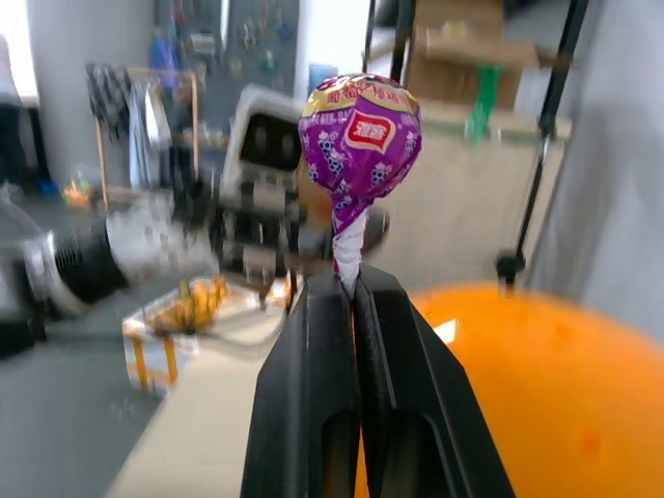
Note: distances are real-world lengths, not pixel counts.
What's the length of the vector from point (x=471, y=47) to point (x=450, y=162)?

Approximately 23.3 centimetres.

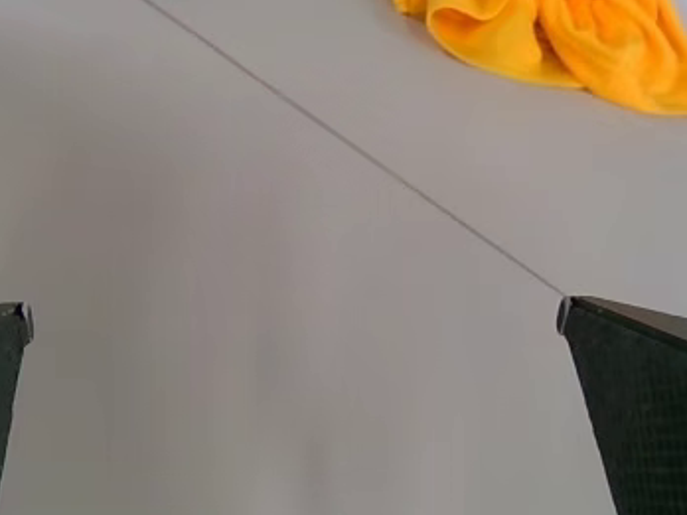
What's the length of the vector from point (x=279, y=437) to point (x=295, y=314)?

Approximately 5.2 centimetres.

